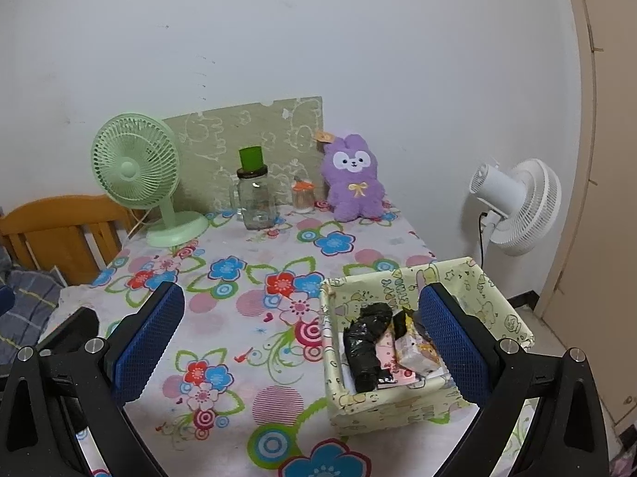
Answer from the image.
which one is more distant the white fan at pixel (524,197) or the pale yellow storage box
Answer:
the white fan
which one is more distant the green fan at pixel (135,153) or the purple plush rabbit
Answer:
the purple plush rabbit
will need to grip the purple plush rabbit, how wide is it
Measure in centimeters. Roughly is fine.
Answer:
12 cm
